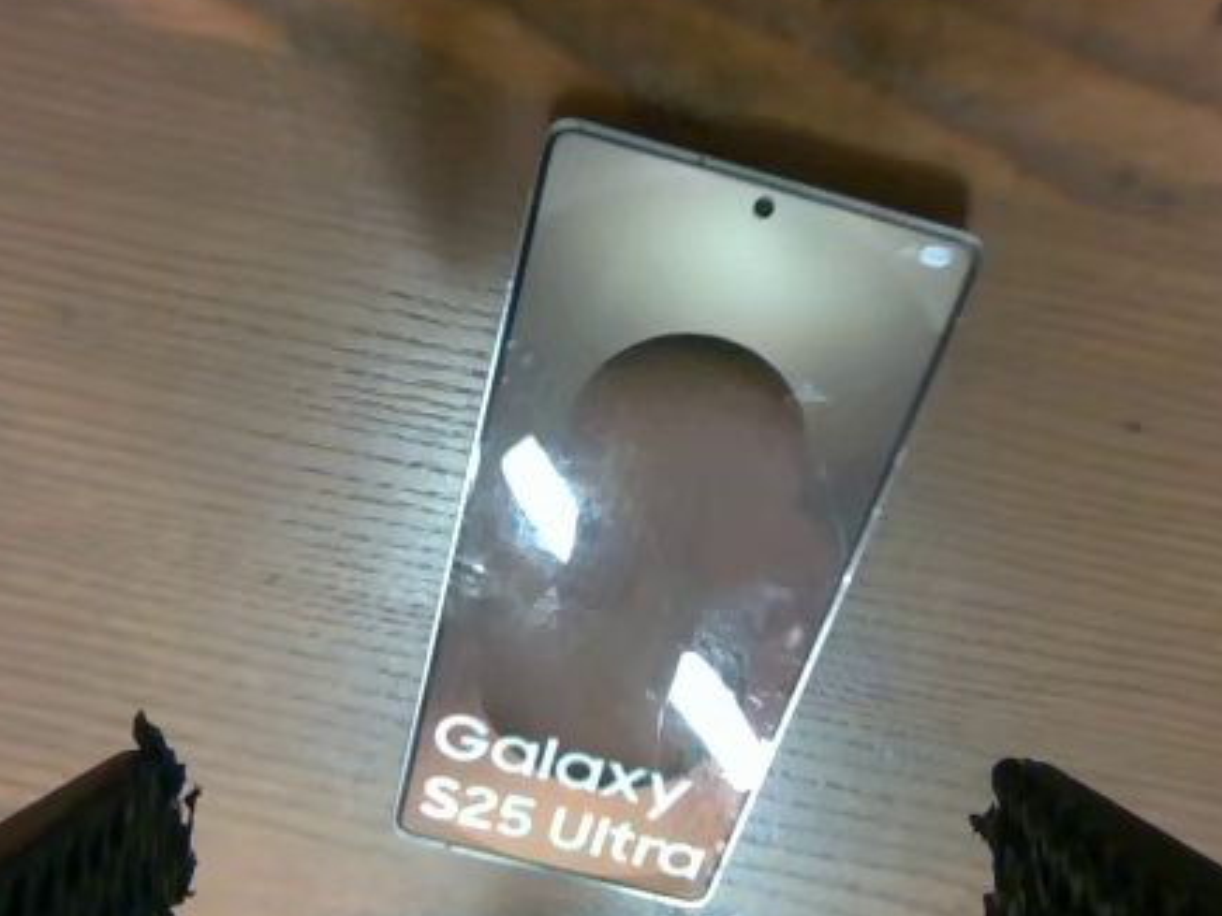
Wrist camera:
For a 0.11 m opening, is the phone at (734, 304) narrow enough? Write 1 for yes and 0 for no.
1
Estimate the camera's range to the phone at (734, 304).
about 15.7 cm
